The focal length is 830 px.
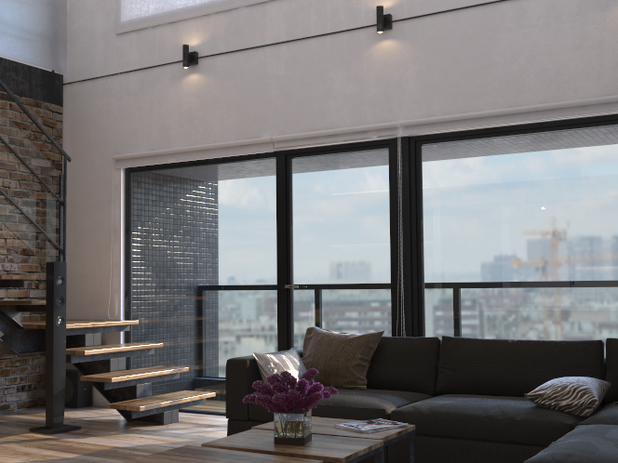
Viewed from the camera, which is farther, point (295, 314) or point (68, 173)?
point (68, 173)

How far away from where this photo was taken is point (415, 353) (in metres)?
5.11

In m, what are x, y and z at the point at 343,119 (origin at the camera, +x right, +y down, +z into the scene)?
(0.25, -0.82, 6.01)

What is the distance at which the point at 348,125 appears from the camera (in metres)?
5.99

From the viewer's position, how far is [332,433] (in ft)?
11.9

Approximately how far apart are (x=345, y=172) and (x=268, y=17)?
4.56 ft

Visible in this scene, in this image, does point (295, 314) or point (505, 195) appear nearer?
point (505, 195)

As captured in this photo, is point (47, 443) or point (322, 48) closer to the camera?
point (47, 443)

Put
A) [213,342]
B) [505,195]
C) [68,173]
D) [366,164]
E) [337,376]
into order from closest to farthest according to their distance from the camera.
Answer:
[337,376]
[505,195]
[366,164]
[213,342]
[68,173]

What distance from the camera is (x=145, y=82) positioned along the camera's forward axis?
6980mm

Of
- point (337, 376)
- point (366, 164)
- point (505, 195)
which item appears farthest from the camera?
point (366, 164)

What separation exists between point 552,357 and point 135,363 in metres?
3.67

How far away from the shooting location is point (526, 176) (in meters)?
5.41

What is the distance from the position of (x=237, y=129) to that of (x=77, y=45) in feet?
6.50

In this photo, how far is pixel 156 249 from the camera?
691 centimetres

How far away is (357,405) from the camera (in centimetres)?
452

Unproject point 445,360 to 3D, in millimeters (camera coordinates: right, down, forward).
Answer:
(826, 781, 5001)

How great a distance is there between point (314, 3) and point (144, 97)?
1.72 meters

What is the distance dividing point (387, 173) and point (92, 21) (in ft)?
10.5

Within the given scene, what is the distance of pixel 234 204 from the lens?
21.5ft

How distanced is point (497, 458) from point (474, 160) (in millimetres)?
2215

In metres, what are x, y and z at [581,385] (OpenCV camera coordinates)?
(1.37, 0.78, 4.17)

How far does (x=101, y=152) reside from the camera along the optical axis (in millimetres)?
7189
